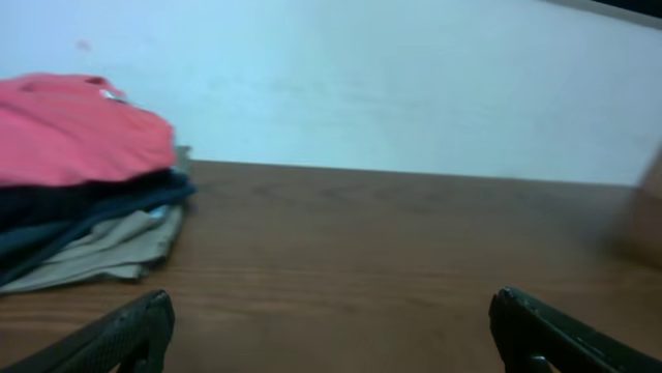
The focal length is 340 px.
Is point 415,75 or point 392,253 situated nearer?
point 392,253

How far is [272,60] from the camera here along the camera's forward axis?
0.539 metres

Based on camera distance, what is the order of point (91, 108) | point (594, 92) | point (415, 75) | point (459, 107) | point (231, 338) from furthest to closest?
point (594, 92) > point (459, 107) > point (415, 75) > point (91, 108) > point (231, 338)

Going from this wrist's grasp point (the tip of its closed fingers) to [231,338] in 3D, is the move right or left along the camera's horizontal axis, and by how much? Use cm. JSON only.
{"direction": "left", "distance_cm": 8.8}

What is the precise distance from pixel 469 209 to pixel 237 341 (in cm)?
46.4

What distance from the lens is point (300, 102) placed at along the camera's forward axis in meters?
0.579

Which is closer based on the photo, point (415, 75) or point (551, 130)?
point (415, 75)

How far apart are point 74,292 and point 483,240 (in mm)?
514

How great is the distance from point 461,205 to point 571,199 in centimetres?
32.3

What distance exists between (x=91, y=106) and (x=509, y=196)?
0.716 meters

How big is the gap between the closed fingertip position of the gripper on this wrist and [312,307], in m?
0.260

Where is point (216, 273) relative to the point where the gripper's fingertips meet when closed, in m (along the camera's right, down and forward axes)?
(-0.124, 0.057, 0.262)

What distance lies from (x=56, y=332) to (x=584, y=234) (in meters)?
0.752

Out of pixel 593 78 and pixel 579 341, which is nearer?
pixel 579 341

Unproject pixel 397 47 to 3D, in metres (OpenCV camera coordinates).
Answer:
(0.109, -0.239, 0.572)

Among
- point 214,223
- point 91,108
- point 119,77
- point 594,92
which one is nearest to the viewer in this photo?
point 91,108

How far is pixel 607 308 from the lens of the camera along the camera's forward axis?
0.420 meters

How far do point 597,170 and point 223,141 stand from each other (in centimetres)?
87.9

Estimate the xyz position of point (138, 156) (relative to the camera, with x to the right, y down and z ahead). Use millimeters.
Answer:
(-197, -31, 336)

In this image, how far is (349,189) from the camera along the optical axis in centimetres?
59.3

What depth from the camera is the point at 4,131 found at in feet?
0.950

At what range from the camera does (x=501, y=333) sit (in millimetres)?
91

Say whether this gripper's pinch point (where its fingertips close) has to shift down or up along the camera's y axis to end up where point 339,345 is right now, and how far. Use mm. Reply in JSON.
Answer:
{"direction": "down", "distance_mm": 109}

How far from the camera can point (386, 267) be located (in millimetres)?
417

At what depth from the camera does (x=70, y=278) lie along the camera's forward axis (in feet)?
0.978

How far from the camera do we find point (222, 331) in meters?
0.295

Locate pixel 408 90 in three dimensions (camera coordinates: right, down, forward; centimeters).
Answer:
(13.5, -17.7, 61.3)
